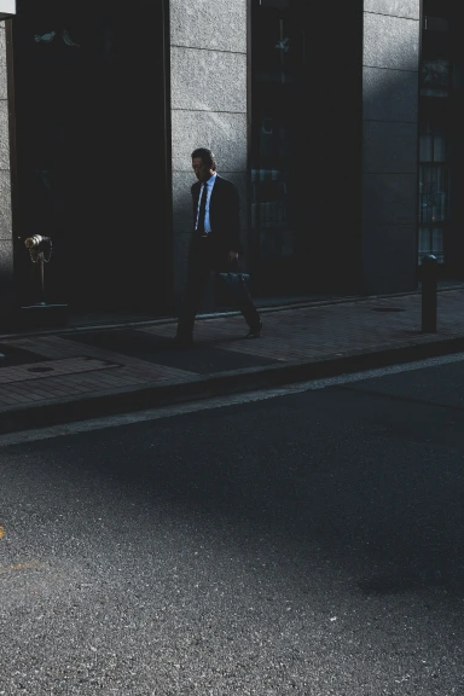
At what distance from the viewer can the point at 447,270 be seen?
17.6 meters

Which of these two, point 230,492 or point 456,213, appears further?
point 456,213

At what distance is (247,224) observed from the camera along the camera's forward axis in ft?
42.6

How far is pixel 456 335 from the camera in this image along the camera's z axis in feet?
36.6

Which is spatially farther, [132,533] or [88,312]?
[88,312]

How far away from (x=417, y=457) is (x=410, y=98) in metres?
9.91

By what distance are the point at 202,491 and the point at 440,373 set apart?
443 cm

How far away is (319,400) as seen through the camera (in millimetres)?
8394

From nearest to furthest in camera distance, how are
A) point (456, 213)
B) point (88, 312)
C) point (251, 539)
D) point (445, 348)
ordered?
point (251, 539) → point (445, 348) → point (88, 312) → point (456, 213)

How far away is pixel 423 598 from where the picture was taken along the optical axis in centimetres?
424

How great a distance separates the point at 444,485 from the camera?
5.89 metres

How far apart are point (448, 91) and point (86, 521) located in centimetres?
1376

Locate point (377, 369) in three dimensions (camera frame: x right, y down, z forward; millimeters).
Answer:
(1468, 212, 9933)

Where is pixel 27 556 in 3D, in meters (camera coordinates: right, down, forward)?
(-0.98, 1.00, 4.72)

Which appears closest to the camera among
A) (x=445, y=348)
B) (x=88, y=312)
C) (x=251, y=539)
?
(x=251, y=539)

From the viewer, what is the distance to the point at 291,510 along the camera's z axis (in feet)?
17.8

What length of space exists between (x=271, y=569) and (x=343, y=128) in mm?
11076

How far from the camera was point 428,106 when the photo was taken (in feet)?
55.3

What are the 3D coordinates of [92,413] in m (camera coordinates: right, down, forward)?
(-1.12, 0.53, 7.88)

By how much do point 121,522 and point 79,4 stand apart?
868 centimetres

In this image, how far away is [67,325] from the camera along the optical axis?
11.5m

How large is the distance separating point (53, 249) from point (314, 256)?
456cm

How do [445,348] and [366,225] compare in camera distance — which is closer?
[445,348]
